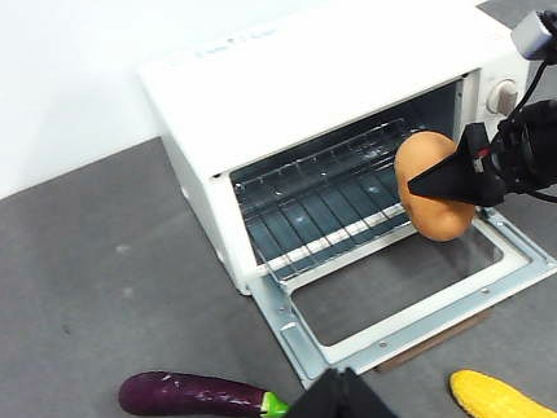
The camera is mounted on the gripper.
Prompt: Along its longest axis, how long is the purple eggplant (m)? Number only.
Response: 0.153

Prompt: teleop here, will the purple eggplant fit between the pads at 0.07 m open?
Response: Yes

Prompt: Give me the range from the camera to the purple eggplant. Report lengths in m. Number only.
Response: 0.564

